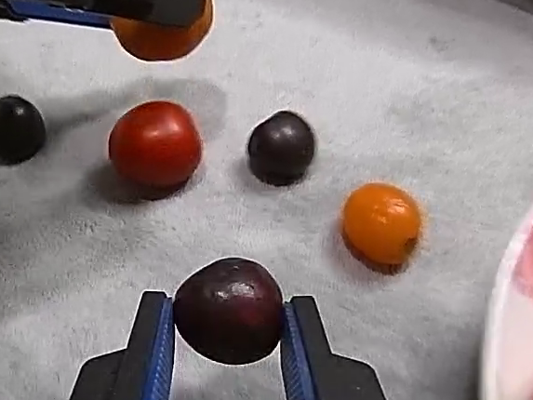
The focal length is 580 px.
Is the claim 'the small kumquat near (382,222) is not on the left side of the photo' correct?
Yes
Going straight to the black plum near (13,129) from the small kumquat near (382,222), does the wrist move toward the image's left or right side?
Left
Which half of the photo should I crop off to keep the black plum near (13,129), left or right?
Right
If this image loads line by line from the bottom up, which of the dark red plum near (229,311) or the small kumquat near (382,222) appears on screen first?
The dark red plum
